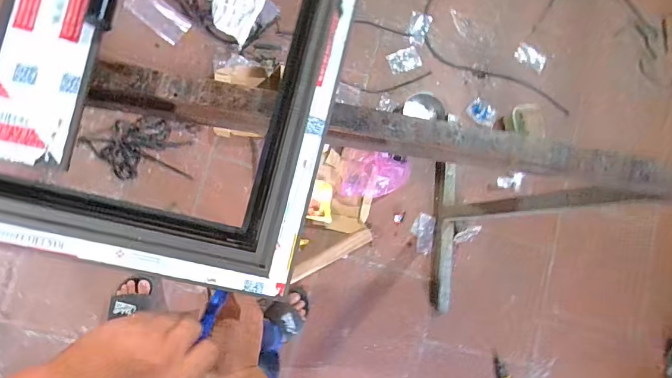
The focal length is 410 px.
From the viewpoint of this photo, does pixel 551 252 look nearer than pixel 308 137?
No

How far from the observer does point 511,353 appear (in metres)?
1.387

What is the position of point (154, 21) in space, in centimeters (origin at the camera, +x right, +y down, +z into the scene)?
(-54.4, -50.2, 123.1)

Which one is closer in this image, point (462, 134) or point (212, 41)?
point (462, 134)

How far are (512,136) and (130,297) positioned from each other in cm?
107.0

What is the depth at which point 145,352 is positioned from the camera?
31.1 cm

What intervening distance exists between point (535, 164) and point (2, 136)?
554 mm

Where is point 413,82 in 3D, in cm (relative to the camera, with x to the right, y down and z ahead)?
(26.0, -35.8, 136.8)

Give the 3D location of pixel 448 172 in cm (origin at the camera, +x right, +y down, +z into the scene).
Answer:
(36.8, -5.2, 132.9)

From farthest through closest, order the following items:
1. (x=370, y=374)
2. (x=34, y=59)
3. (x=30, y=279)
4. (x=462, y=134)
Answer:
(x=370, y=374), (x=30, y=279), (x=462, y=134), (x=34, y=59)

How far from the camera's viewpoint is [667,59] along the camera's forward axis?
1497 millimetres

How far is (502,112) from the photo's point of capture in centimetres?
143.1

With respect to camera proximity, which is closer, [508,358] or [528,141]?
[528,141]

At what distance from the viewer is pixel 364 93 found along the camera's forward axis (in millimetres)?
1340

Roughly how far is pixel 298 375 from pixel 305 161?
1.044m

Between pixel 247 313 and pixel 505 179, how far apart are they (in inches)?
43.93

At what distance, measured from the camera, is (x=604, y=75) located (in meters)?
1.375

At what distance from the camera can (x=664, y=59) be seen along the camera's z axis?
1.496 metres

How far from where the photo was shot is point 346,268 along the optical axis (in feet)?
4.192

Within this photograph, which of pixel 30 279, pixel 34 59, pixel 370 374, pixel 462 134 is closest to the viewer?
pixel 34 59

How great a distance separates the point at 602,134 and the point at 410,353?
97.2 cm

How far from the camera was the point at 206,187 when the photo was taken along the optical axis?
120.2 centimetres

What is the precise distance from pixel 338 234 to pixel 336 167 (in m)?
0.210
